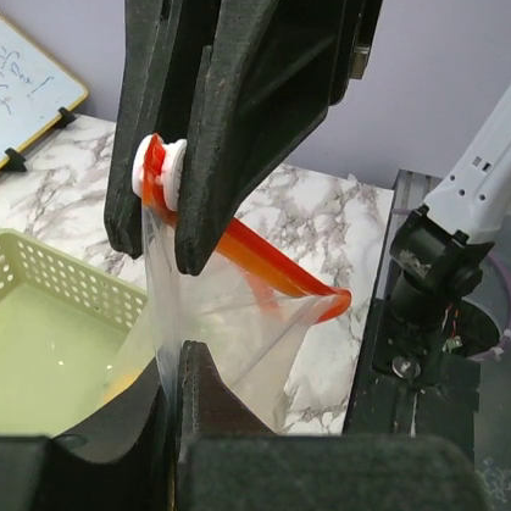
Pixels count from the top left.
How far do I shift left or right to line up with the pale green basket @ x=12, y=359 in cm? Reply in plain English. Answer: Approximately 20cm to the left.
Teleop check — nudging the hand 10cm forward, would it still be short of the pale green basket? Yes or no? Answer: yes
